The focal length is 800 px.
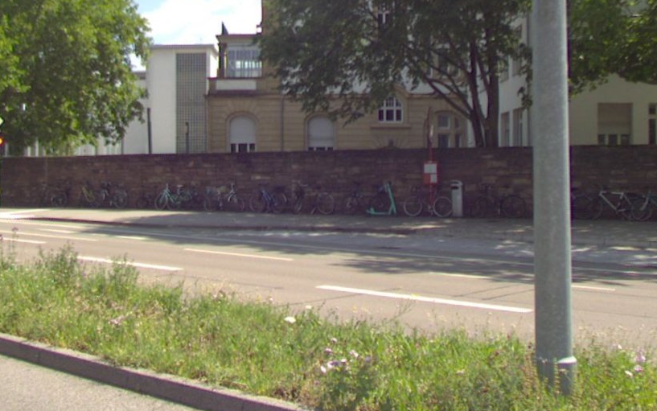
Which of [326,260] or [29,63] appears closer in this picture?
[326,260]

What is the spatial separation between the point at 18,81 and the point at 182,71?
37.6m

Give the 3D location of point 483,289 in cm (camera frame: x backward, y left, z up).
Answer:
(-1140, -209, -111)

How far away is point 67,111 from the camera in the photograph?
1785 inches

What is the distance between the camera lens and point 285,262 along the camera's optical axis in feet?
48.7

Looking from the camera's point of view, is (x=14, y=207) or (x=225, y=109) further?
(x=225, y=109)

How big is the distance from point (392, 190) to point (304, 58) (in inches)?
208

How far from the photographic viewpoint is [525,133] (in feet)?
115

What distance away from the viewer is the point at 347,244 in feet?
68.1

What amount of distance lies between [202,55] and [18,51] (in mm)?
36784

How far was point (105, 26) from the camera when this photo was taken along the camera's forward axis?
38.5 m

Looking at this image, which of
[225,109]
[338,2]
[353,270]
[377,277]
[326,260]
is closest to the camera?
[377,277]

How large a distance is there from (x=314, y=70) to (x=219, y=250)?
31.1 feet

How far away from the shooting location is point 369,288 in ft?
36.7

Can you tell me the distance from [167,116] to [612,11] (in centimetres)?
5691

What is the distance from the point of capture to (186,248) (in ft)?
58.4

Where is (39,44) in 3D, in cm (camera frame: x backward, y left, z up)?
(-3703, 1389, 750)

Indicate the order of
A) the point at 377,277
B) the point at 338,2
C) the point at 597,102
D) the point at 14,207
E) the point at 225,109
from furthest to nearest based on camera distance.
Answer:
the point at 225,109
the point at 14,207
the point at 597,102
the point at 338,2
the point at 377,277

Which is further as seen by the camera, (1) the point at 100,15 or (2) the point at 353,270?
(1) the point at 100,15

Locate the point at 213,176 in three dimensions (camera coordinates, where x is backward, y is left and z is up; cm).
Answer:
(-3126, 455, 110)

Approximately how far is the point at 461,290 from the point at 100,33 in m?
30.9

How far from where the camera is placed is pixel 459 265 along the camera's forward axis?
49.4ft

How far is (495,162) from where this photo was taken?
2651cm
